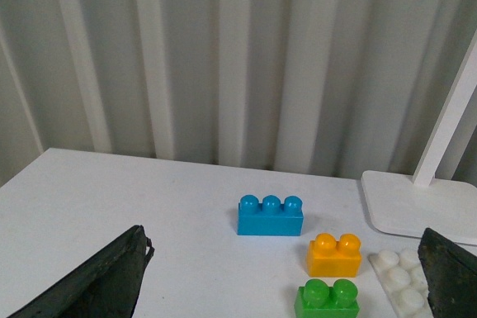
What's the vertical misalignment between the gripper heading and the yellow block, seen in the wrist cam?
Down: 23.4cm.
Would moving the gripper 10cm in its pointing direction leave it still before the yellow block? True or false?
True.
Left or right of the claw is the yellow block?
Right.
